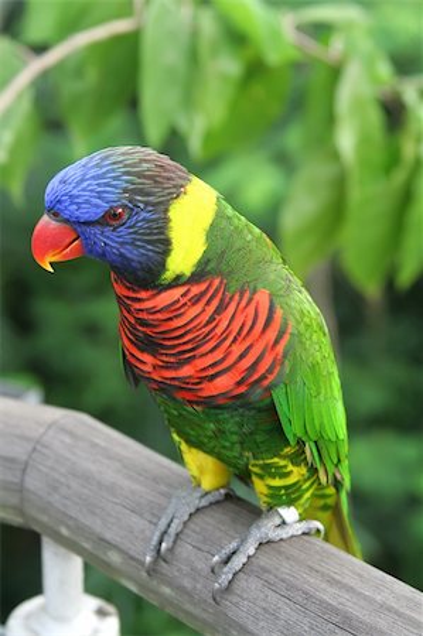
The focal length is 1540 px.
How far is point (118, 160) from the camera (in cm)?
64.8
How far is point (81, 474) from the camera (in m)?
0.75
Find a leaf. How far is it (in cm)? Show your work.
Location: (364, 178)
Endpoints: (355, 57), (372, 291)
Span in the image = √((372 − 355)² + (291 − 57)²) = 235 px
True span ≈ 13.9 cm
Depth = focal length × true span ÷ span in the image = 1540 × 13.9 ÷ 235 = 91.1 cm
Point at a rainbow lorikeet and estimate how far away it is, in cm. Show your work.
Location: (211, 342)
Endpoints: (105, 151), (347, 550)
Span in the image = √((347 − 105)² + (550 − 151)²) = 467 px
True span ≈ 21.1 cm
Depth = focal length × true span ÷ span in the image = 1540 × 21.1 ÷ 467 = 69.6 cm
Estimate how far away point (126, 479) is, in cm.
74.1
